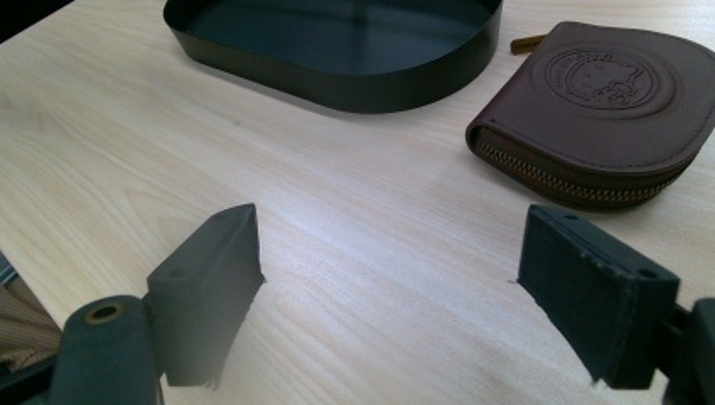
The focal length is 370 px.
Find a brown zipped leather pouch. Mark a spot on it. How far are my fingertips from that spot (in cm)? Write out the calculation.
Where the fingertips would meet: pixel (385, 223), depth ~ 11.2 cm
Brown zipped leather pouch: pixel (601, 110), depth ~ 16.3 cm
Forward = object depth - fingertip depth = 16.3 - 11.2 = 5.1 cm
Right of the fingertips ~ 10.0 cm
Down from the fingertips ~ -4.7 cm
Total distance = sqrt(forward**2 + right**2 + down**2) = sqrt(5.1**2 + 10.0**2 + (-4.7)**2) = 12.2 cm
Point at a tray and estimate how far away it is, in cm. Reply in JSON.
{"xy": [338, 51], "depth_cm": 27.5}
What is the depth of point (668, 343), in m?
0.064
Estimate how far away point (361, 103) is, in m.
0.225
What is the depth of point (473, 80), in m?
0.229
